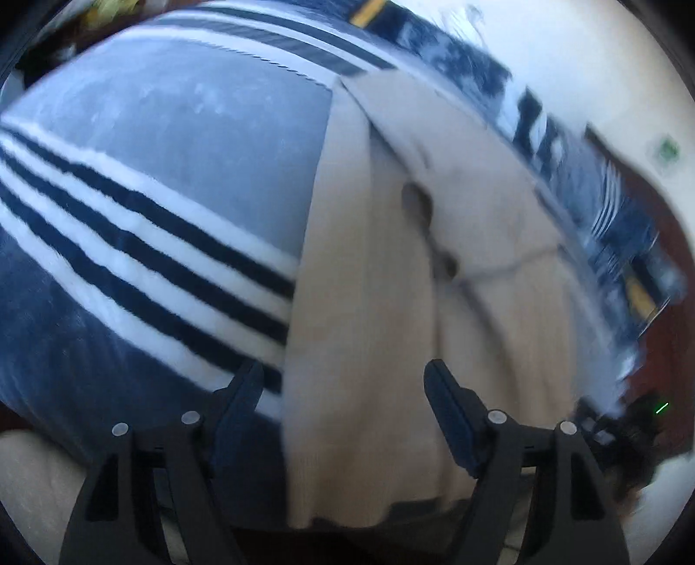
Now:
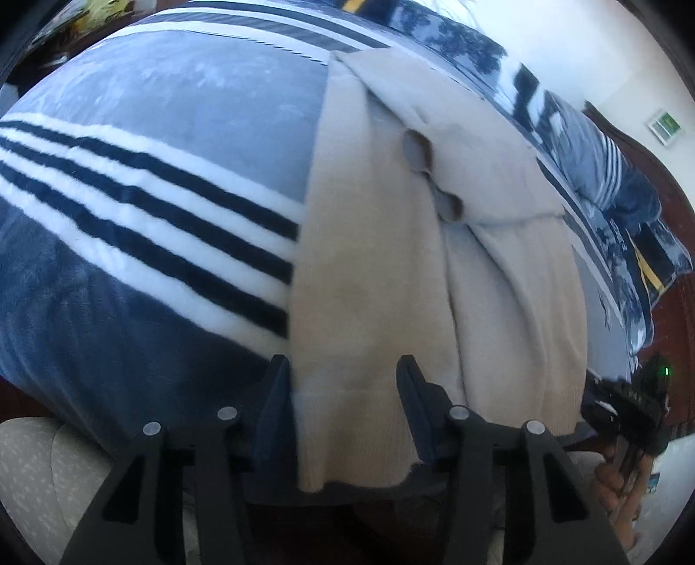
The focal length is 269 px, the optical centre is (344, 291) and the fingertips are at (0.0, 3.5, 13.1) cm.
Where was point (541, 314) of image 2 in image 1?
[525, 359]
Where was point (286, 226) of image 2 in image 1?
[281, 284]
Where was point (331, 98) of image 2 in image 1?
[332, 134]
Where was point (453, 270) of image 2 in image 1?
[443, 331]
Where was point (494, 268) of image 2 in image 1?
[481, 324]
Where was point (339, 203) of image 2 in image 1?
[334, 261]
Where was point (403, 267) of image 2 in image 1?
[393, 328]
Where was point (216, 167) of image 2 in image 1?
[211, 215]
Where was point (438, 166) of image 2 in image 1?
[436, 218]
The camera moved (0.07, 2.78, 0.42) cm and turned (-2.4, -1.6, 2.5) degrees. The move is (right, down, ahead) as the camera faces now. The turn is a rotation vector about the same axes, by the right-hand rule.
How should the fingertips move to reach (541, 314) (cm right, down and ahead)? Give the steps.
In image 1: (525, 359)
Lens distortion: too large to triangulate
Depth ≈ 21.8 cm
Right of the camera ≈ 20.0 cm
Down from the camera ≈ 2.3 cm
From the fingertips = (right, down, depth) - fingertips = (20.0, 2.3, 21.8) - (0.0, 3.5, 13.1) = (20.0, -1.2, 8.7) cm
Between the fingers? no
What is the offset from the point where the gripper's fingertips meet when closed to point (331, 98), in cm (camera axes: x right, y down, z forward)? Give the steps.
In image 1: (332, 134)
Lens distortion: too large to triangulate
Depth ≈ 18.9 cm
Right of the camera ≈ -1.2 cm
Down from the camera ≈ -16.8 cm
From the fingertips = (right, down, depth) - fingertips = (-1.2, -16.8, 18.9) - (0.0, 3.5, 13.1) = (-1.2, -20.3, 5.8) cm
Between the fingers? no
